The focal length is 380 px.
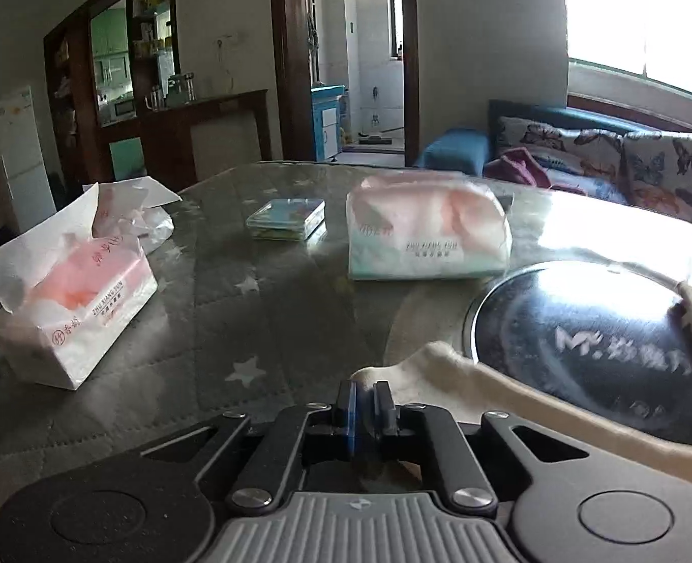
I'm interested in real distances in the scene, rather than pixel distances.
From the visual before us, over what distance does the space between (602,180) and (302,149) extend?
174.8 centimetres

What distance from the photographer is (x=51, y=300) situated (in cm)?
18.1

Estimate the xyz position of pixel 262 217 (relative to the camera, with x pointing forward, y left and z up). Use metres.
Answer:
(0.361, 0.082, 0.062)

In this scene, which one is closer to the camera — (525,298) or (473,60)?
(525,298)

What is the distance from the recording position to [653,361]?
0.185 meters

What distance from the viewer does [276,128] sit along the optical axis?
220.4cm

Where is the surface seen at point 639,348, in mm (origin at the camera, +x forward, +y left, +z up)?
(197, -198, -44)

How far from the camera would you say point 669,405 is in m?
0.153

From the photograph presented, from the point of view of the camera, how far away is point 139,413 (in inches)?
7.03

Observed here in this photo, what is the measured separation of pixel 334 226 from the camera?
0.375 metres

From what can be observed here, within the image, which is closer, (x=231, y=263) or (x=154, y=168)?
(x=231, y=263)

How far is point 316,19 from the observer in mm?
3282

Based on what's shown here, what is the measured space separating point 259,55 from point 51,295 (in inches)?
90.60

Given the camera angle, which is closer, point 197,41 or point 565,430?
point 565,430

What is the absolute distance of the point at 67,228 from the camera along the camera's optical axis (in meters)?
0.207

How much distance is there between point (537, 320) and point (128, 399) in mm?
266

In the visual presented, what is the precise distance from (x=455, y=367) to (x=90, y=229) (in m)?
0.266

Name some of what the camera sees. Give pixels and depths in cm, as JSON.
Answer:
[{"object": "black round plate", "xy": [589, 342], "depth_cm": 20.9}, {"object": "garment", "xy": [538, 398], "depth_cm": 16.7}, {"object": "small flat box", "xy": [287, 218], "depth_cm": 35.2}]
